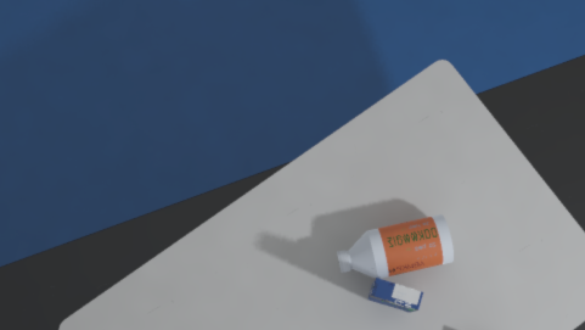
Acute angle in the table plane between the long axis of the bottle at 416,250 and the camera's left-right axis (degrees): 12
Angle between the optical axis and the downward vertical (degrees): 15
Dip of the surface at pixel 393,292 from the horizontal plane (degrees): 0
